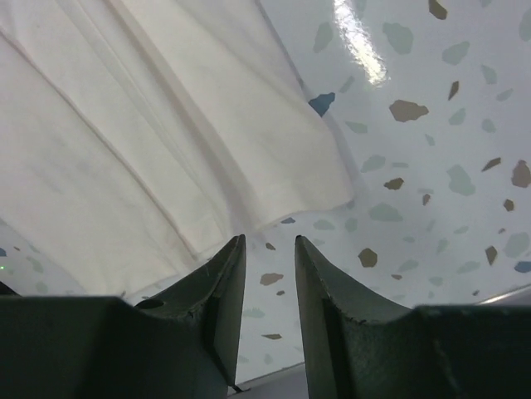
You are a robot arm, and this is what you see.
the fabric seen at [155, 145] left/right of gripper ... left
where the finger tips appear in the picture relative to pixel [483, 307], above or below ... above
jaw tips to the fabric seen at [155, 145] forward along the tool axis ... 90mm
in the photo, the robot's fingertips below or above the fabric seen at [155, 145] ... below
